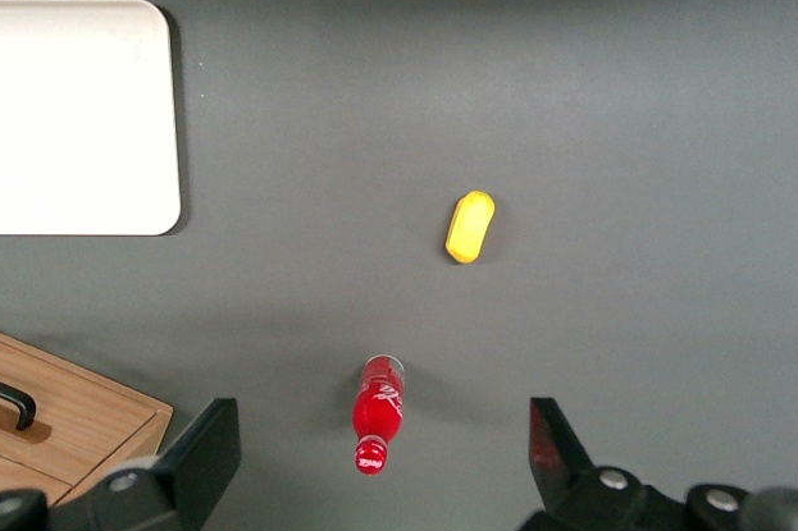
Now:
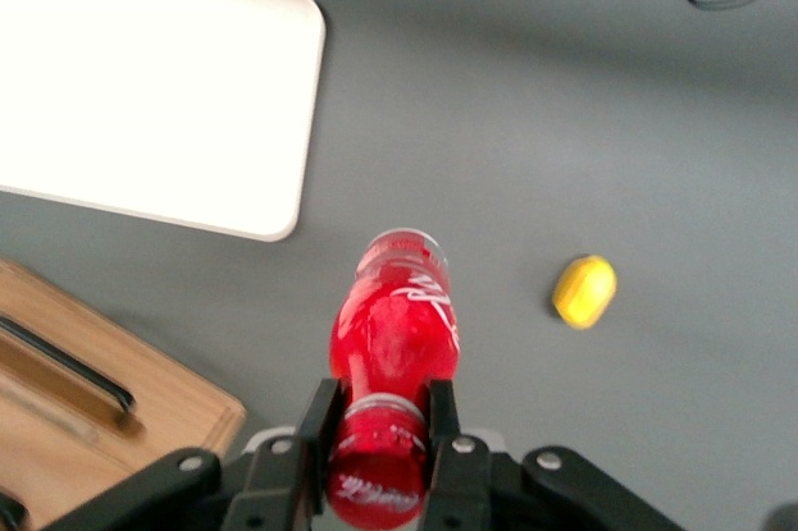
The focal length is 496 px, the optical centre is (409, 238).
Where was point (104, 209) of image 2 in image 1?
[6, 238]
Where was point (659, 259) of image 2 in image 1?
[542, 181]
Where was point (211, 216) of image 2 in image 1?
[105, 225]
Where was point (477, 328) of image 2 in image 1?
[380, 286]
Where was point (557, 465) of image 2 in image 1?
on the gripper
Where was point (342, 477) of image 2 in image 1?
moved
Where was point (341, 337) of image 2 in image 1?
moved
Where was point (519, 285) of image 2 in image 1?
[410, 235]
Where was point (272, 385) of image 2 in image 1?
[195, 382]
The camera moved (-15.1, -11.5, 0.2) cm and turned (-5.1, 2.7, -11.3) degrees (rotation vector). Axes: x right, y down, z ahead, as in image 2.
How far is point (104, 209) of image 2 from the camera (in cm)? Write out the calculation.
Same point in image 1: (6, 238)
Lens distortion: small
Corrected for the turn = (6, 238) rotated by (5.1, -2.7, 11.3) degrees = (-26, 107)
Parallax in x = -26 - 104 = -130 px
Pixels from centre = -26 - 409 = -435 px
Depth = (focal length * move right - pixels from centre * move ahead) / parallax = (496 * (-15.1) - (-435) * 0.2) / (-130) = (-7489.6 - (-87)) / (-130) = -7402.6 / (-130) = 56.9 cm
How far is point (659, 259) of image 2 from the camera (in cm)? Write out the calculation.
Same point in image 1: (542, 181)
Lens distortion: small
Corrected for the turn = (542, 181) rotated by (5.1, -2.7, 11.3) degrees = (532, 162)
Parallax in x = 532 - 659 = -127 px
Pixels from centre = 532 - 409 = 123 px
Depth = (focal length * move right - pixels from centre * move ahead) / parallax = (496 * (-15.1) - 123 * 0.2) / (-127) = (-7489.6 - 24.6) / (-127) = -7514.2 / (-127) = 59.2 cm
